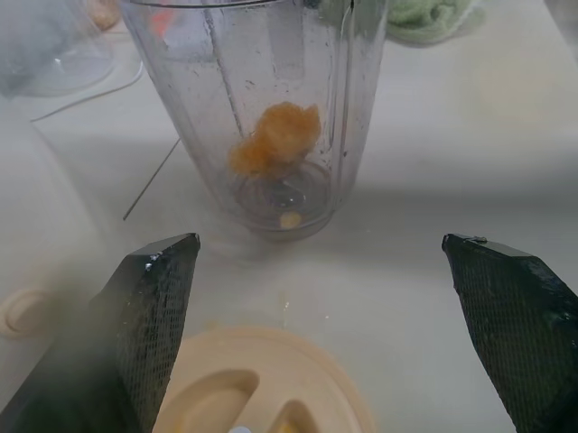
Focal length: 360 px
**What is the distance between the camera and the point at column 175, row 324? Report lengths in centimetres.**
8.0 cm

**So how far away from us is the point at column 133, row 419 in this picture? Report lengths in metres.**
0.061 m

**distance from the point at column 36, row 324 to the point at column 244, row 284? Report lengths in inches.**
4.4 in

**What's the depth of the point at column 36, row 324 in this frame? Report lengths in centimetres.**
14.5 cm

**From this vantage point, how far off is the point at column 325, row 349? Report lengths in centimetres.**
19.0 cm

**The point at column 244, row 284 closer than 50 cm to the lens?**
Yes

